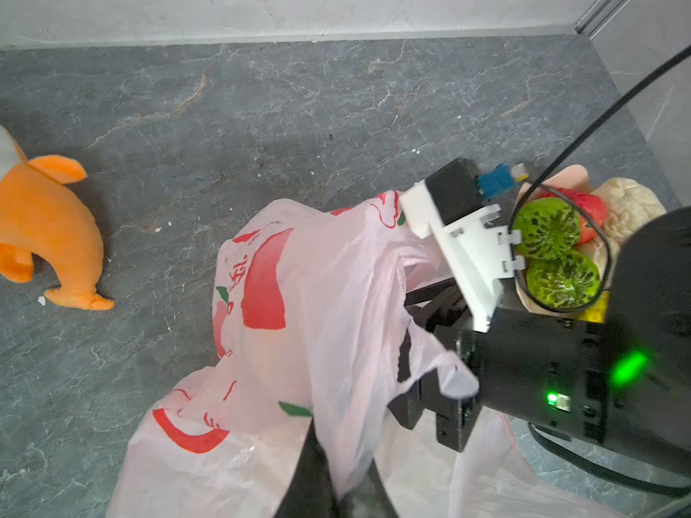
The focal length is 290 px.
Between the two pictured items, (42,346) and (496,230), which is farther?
(42,346)

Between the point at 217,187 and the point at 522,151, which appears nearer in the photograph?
the point at 217,187

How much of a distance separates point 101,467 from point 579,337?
16.02 inches

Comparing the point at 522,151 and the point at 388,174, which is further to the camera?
the point at 522,151

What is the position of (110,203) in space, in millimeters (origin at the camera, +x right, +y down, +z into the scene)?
(-285, -63, 340)

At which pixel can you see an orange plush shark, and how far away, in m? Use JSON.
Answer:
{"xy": [35, 215], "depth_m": 0.267}

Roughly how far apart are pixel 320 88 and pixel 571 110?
464 mm

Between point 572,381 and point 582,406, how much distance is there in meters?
0.011

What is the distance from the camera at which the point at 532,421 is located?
0.533ft

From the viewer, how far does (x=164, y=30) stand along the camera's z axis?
40.8 centimetres

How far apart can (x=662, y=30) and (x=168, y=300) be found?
93.4 cm

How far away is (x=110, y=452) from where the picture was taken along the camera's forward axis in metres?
0.287

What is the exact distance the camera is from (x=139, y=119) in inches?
14.64

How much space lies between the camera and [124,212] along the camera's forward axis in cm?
34.1

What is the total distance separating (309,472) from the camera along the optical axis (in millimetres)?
64

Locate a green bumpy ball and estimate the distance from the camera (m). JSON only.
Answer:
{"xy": [546, 229], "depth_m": 0.341}

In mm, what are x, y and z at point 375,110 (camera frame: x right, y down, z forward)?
(46, -219, 449)

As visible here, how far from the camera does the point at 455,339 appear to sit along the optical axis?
0.501 ft

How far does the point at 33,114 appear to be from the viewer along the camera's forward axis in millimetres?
348
